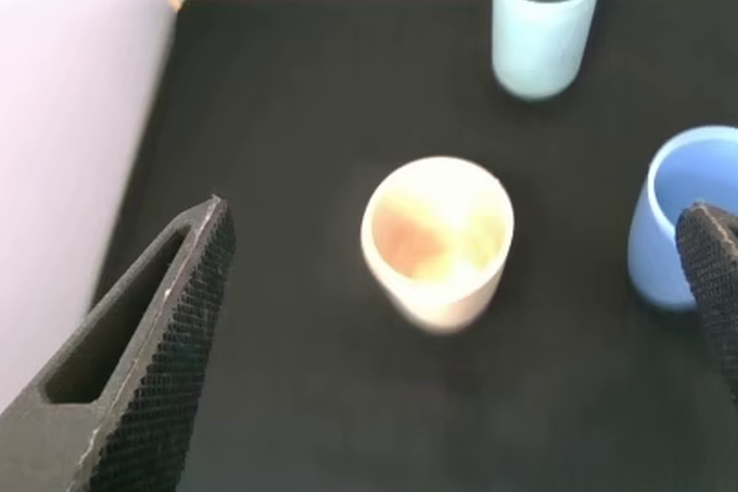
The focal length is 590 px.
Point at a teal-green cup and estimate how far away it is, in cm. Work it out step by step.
Position in the image: (541, 11)
Opposite edges: (493, 1), (588, 26)
Span in pixels = √((588 − 493)² + (26 − 1)²) = 98 px
Real span ≈ 6.7 cm
Depth = focal length × real span ÷ span in pixels = 590 × 6.7 ÷ 98 = 40.3 cm
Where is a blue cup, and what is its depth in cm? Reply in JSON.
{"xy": [660, 253], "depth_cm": 32.6}
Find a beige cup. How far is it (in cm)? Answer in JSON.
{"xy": [438, 266], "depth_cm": 40.8}
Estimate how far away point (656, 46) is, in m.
0.466
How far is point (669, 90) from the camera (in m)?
0.448
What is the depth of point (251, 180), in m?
0.466
